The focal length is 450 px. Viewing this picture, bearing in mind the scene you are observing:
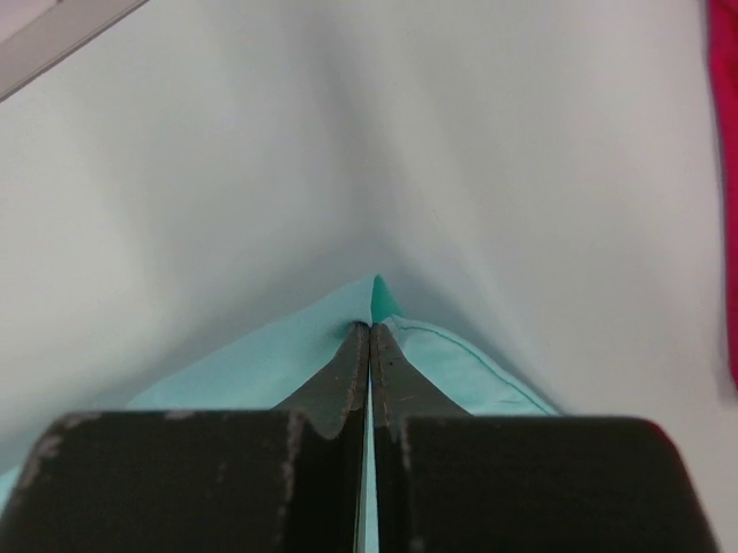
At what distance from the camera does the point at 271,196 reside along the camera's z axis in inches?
8.11

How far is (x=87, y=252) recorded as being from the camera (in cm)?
23.1

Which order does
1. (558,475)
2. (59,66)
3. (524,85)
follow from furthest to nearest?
(59,66) → (524,85) → (558,475)

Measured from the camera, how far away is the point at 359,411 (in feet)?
0.257

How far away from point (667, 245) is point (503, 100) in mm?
89

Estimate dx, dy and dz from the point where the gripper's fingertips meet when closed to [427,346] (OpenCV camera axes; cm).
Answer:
(2.6, 1.4, 6.1)

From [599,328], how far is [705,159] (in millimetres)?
77

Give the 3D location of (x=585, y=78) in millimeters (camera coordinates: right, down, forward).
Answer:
(82, -78, 173)

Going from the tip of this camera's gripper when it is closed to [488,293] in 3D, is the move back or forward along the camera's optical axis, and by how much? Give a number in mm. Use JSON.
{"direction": "forward", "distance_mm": 50}

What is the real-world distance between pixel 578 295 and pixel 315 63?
0.149m

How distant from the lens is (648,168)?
0.578 feet

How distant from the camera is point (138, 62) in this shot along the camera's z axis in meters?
0.203

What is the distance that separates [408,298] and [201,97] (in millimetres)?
130

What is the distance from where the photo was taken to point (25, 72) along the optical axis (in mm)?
213

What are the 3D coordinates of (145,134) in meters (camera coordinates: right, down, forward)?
(-0.107, -0.068, 0.210)

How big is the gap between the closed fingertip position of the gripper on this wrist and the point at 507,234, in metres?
0.080

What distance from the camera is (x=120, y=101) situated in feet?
0.684

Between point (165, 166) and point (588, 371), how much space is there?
0.216 m

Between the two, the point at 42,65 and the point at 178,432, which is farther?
the point at 42,65

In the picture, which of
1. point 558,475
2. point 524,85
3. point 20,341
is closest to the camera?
point 558,475

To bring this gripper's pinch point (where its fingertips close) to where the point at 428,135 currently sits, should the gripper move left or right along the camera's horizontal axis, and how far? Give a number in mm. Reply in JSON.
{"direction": "right", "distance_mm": 24}

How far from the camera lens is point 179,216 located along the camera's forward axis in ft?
0.711

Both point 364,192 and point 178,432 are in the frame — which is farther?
point 364,192

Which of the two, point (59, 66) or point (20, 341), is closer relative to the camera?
point (59, 66)

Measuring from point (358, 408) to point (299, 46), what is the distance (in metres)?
0.165

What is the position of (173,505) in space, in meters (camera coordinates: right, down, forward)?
(-0.013, 0.015, 0.030)

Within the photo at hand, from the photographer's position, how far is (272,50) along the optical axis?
19.1 centimetres
